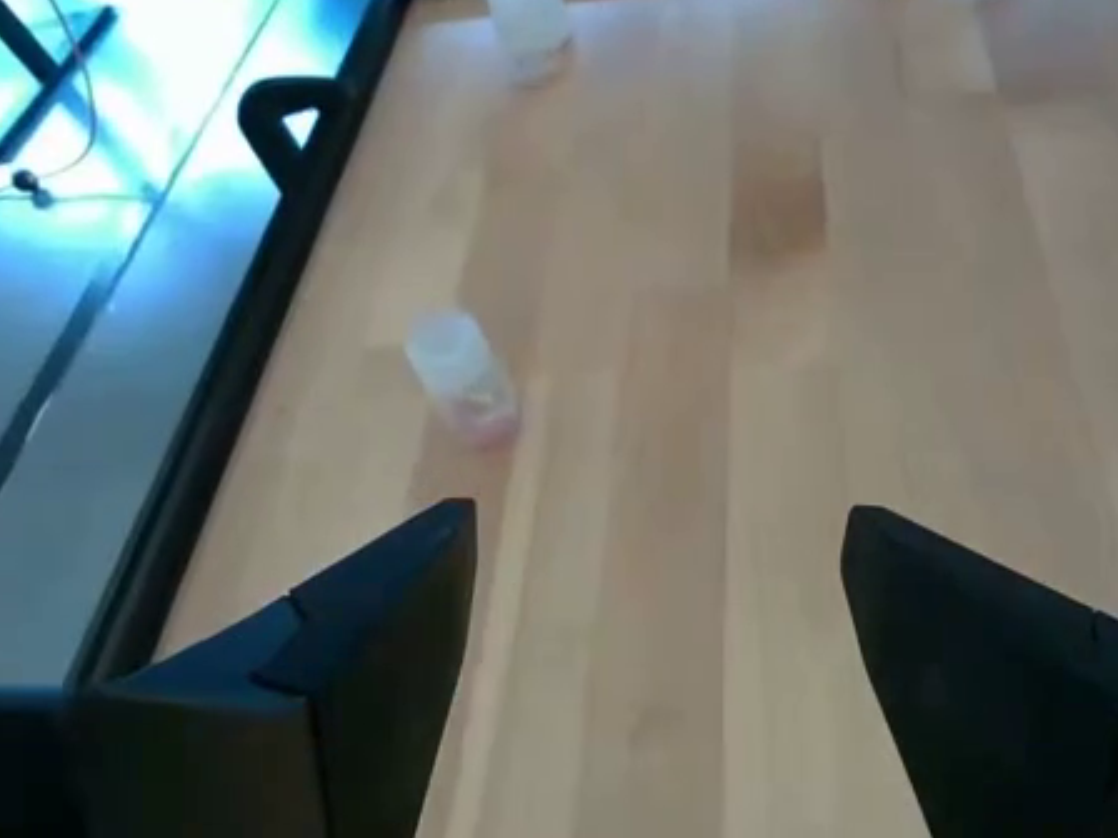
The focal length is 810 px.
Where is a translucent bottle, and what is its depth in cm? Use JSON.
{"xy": [458, 366], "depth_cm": 32.9}
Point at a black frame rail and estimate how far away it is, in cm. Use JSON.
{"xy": [301, 166], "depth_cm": 50.0}
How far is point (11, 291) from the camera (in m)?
2.029
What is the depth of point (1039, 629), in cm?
6.8
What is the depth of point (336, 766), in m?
0.063
